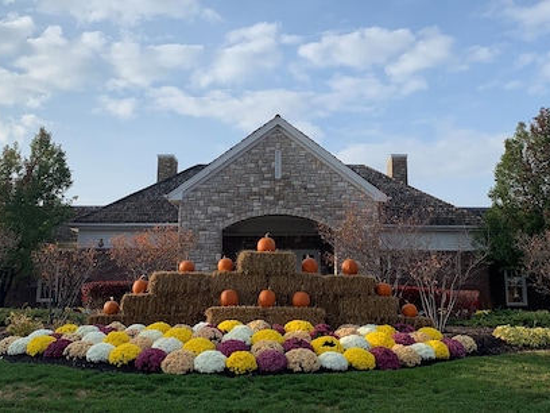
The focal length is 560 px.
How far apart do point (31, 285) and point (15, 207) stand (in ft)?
16.5

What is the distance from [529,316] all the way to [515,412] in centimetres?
871

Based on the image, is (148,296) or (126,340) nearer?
(126,340)

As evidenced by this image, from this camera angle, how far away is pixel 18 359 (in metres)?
8.81

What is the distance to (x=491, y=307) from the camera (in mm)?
23203

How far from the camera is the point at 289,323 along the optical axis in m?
10.6

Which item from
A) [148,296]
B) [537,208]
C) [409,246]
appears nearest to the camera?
[148,296]

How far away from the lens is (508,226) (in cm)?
2186

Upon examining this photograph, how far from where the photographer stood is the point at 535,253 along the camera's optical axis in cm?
1274

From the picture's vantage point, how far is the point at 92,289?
17609 mm

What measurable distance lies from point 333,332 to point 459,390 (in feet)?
11.5

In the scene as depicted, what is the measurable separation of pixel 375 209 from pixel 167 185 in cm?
1069

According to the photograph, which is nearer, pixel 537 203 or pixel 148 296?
pixel 148 296

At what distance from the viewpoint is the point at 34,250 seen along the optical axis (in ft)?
73.3

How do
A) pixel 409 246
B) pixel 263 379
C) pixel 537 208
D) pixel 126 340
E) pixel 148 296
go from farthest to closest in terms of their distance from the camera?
pixel 537 208, pixel 409 246, pixel 148 296, pixel 126 340, pixel 263 379

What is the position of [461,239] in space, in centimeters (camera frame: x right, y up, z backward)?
(751, -133, -2245)

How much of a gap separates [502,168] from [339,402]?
18.9 meters

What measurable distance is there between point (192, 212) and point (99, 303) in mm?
4212

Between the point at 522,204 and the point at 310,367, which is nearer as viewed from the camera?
the point at 310,367

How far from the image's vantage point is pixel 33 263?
73.3 ft

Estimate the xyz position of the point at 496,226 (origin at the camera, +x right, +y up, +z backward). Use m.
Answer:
(8.69, -0.77, -21.88)

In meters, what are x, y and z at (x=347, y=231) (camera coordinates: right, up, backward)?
(2.12, -0.73, -16.39)

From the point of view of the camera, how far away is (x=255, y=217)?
19.9m
